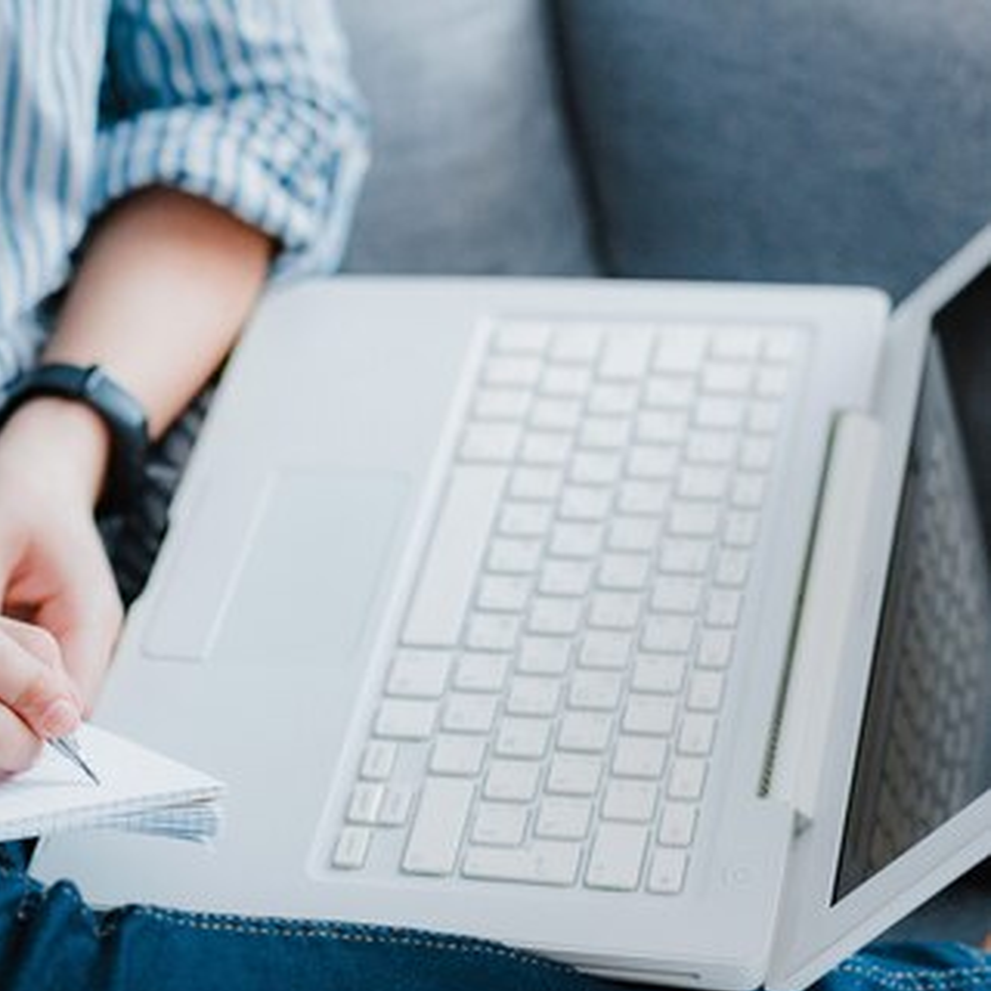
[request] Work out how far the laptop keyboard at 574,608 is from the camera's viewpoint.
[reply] That's 1.3 metres.
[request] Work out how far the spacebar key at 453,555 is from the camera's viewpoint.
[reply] That's 1.3 metres.
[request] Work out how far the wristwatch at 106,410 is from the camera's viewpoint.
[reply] That's 1.3 metres.
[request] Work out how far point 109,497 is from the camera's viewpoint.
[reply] That's 1.4 metres.
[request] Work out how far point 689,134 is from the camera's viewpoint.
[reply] That's 1.6 metres.
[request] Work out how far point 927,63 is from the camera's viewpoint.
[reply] That's 1.5 metres.
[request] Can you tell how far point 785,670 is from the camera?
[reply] Point 785,670 sits about 1.2 metres away.
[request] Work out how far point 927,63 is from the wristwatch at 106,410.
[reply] It's about 0.4 metres.
